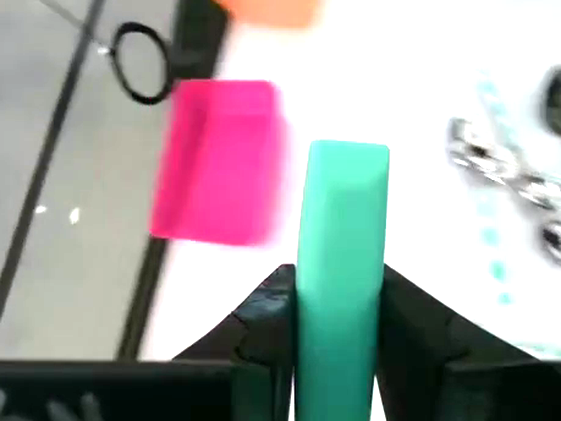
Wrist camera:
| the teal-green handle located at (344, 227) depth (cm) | 8 |
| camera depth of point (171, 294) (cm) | 48 |
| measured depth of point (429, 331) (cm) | 7 |
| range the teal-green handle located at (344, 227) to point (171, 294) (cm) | 44 |
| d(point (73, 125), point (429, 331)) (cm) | 190 |
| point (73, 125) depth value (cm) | 169 |
